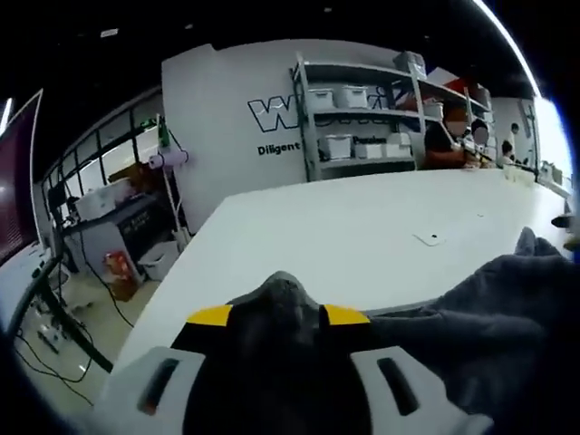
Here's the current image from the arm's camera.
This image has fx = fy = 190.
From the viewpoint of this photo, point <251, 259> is 31 centimeters away.
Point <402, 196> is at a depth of 48 centimeters.
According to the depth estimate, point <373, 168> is 238 centimeters from the camera.
